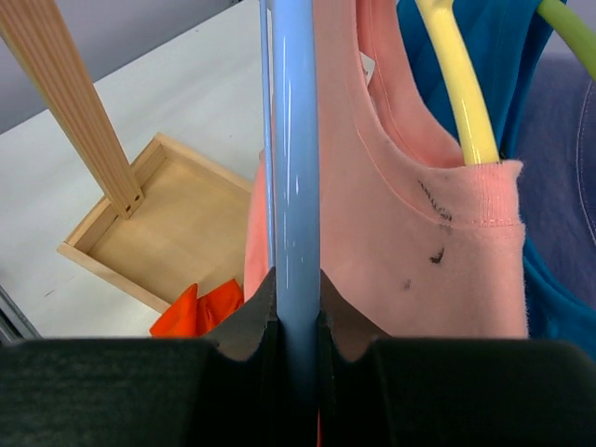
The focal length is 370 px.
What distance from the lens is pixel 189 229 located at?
597 millimetres

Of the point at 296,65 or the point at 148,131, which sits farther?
the point at 148,131

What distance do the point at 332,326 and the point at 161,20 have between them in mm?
835

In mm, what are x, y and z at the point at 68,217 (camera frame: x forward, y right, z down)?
(580, -374, -16)

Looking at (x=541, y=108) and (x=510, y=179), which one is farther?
(x=541, y=108)

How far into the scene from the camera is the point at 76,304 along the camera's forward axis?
538mm

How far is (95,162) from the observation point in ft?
1.45

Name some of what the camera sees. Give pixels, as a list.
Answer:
- light blue hanger (293, 140)
- yellow hanger (456, 84)

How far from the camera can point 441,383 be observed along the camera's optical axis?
0.03m

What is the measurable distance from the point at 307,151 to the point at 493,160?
0.243ft

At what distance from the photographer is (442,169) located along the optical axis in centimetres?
13.0

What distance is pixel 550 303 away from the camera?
0.16 meters

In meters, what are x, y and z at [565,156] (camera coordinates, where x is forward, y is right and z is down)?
(0.238, 0.174, -0.047)

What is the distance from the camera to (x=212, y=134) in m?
0.67

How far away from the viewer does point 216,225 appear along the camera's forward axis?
60.5 cm

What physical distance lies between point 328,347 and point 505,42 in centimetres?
19.2

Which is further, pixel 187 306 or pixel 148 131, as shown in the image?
pixel 148 131

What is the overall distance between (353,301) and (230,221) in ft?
1.43
